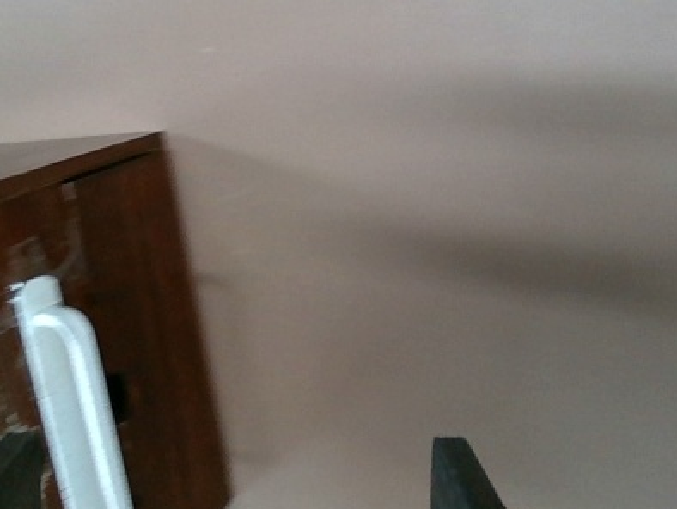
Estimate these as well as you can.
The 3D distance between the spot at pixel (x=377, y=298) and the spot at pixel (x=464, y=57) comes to 184 mm.
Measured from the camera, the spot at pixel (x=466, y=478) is 133 mm away.
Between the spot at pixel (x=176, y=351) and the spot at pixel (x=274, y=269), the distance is 107 mm.
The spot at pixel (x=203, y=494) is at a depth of 588 mm.
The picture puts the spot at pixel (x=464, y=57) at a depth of 413 mm.
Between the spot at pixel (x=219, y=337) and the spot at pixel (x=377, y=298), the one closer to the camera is the spot at pixel (x=377, y=298).
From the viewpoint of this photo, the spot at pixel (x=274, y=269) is 527 mm away.
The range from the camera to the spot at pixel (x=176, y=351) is 541 mm.
